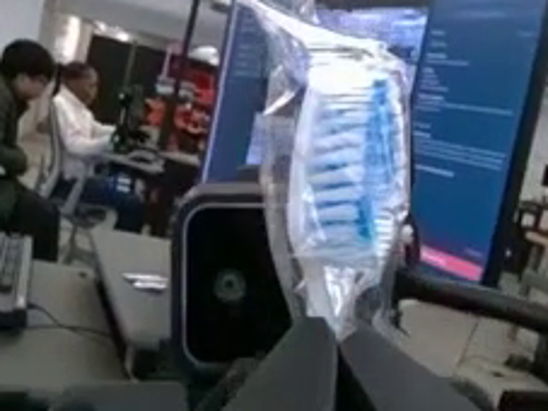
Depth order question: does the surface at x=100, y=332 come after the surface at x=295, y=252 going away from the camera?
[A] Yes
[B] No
[A] Yes
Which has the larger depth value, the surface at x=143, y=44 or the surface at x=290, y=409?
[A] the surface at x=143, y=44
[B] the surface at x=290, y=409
[A] the surface at x=143, y=44
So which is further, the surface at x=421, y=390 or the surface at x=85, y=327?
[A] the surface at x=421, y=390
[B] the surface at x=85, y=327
[B] the surface at x=85, y=327
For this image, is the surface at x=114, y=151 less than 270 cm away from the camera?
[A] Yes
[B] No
[B] No
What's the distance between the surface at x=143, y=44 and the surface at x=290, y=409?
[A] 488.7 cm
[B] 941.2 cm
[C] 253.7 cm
[A] 488.7 cm
